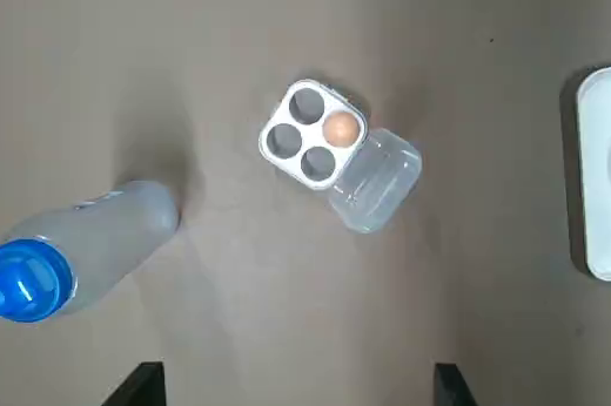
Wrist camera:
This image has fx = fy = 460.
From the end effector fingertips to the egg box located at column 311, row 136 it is 39 cm.
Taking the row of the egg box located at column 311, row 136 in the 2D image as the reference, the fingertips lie below it.
